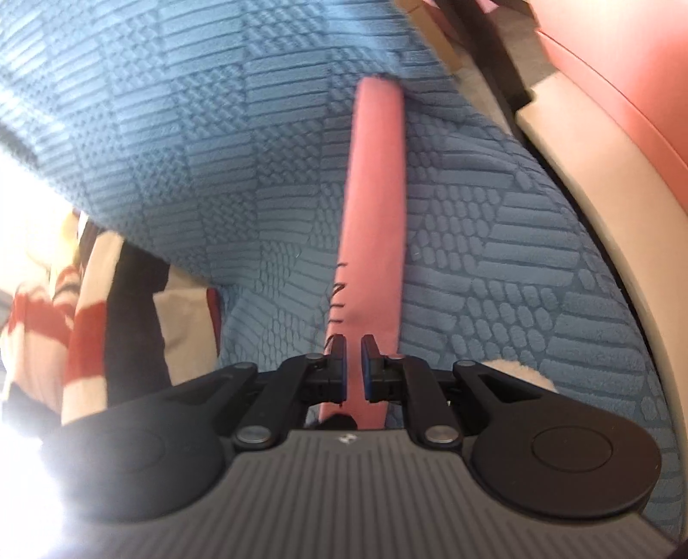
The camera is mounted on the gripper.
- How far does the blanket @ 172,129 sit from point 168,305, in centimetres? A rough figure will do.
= 18
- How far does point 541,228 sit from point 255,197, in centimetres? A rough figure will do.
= 22
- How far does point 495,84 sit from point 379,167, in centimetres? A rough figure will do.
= 12
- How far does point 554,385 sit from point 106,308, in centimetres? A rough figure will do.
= 37
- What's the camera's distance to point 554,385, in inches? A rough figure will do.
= 4
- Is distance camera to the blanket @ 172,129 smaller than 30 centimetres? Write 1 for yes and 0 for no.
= 1
